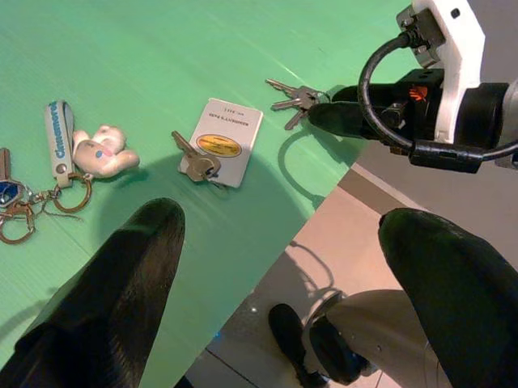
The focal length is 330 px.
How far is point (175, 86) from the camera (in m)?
0.283
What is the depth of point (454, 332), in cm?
7.0
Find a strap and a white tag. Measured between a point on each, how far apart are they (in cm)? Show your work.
Strap: pixel (58, 112), depth: about 23.7 cm
White tag: pixel (225, 132), depth: about 27.0 cm
Difference in the image plane: about 11.9 cm
Depth difference = 27.0 - 23.7 = 3.3 cm
Distance = sqrt(difference in the image plane^2 + depth difference^2) = sqrt(11.9^2 + 3.3^2) = 12.3 cm
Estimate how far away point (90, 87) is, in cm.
26.6
